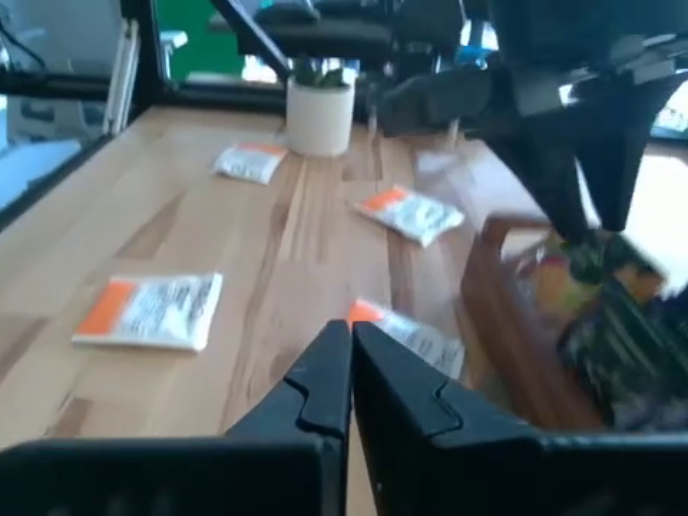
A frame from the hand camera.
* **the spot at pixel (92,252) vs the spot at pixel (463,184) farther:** The spot at pixel (463,184).
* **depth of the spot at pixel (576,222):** 239 millimetres.
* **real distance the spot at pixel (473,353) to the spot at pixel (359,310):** 79 millimetres.
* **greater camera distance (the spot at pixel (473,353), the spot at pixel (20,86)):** The spot at pixel (20,86).
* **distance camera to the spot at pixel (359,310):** 320 millimetres.
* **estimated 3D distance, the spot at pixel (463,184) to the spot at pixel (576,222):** 269 millimetres.
